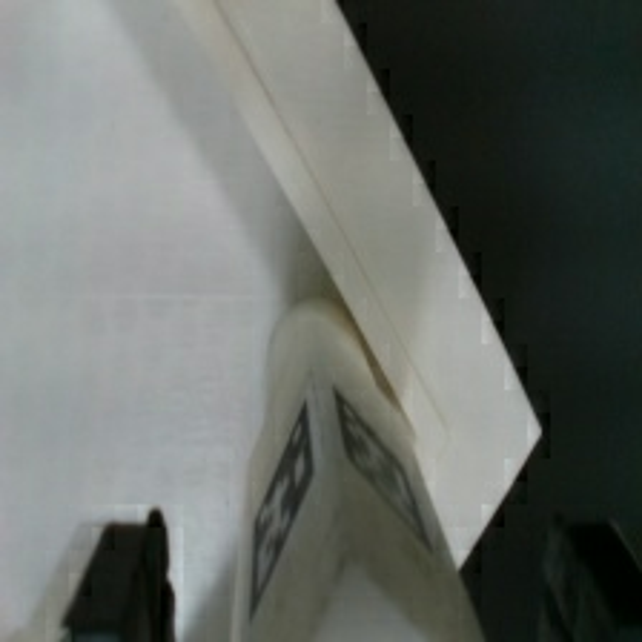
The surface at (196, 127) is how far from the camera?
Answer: Roughly 13.3 cm.
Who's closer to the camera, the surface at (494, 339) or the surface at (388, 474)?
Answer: The surface at (388, 474).
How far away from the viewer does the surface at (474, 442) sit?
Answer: Roughly 12.9 cm.
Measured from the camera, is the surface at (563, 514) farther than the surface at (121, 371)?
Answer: Yes.
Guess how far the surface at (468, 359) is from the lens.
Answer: Roughly 12.5 cm.
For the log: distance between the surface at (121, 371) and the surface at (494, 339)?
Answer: Roughly 11.1 cm.
